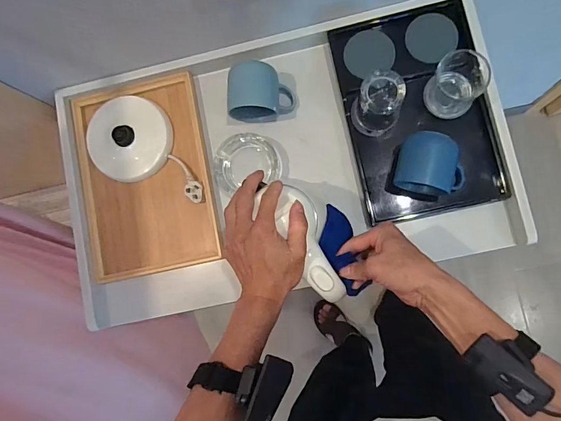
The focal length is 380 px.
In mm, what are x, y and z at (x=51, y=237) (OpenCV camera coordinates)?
(-450, 52, 777)

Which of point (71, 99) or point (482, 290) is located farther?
point (482, 290)

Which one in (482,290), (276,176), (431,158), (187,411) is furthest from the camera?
(482,290)

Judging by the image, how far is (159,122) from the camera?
2.291ft

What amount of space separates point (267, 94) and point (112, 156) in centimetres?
31.5

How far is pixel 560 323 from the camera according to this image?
4.510 feet

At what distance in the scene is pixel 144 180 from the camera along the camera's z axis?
2.322ft

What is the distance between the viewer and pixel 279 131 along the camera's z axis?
67.2 centimetres

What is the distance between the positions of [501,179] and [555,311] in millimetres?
1120

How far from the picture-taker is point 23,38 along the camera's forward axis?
55.5cm

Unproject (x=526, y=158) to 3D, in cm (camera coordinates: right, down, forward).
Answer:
(99.4, -21.2, 147.1)

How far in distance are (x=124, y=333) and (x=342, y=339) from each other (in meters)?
0.805

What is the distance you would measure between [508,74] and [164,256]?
4.363 ft

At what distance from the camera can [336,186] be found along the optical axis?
2.094 feet

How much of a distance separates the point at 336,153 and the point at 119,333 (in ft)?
2.221

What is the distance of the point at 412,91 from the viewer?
62.8 centimetres

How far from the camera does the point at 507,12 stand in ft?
3.858

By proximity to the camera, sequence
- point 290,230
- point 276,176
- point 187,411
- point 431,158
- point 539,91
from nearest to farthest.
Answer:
1. point 187,411
2. point 290,230
3. point 431,158
4. point 276,176
5. point 539,91

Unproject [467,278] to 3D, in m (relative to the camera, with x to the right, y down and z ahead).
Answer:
(0.731, 0.264, 1.436)

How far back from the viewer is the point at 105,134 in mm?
713

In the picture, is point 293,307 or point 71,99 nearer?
point 71,99

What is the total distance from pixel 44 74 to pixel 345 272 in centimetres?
57.7

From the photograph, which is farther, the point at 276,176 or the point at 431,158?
the point at 276,176
